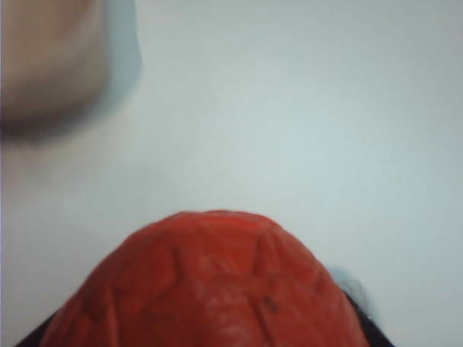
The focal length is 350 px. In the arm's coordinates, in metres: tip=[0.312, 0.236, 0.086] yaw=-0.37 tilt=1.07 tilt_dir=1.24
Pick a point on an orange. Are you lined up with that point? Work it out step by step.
Orange: at (206, 287)
Where the gripper would land if lowered straight down: (215, 297)
Gap right in the image ~ 0.002 m
Gap up in the image ~ -0.002 m
Image right, in the arm's axes = (cos(yaw), sin(yaw)) = (cos(-0.37), sin(-0.37)) = (0.932, -0.362)
Image up, in the arm's axes = (-sin(yaw), cos(yaw)) = (0.362, 0.932)
Move = gap right * image right + gap up * image up = 0.002 * (0.932, -0.362) + (-0.002) * (0.362, 0.932) = (0.001, -0.003) m
New position = tip + move = (0.312, 0.236) + (0.001, -0.003) = (0.313, 0.233) m
Length of the move = sqrt(0.001**2 + (-0.003)**2) = 0.003 m
Lined up (within 0.02 m)? 0.003 < 0.02, so yes
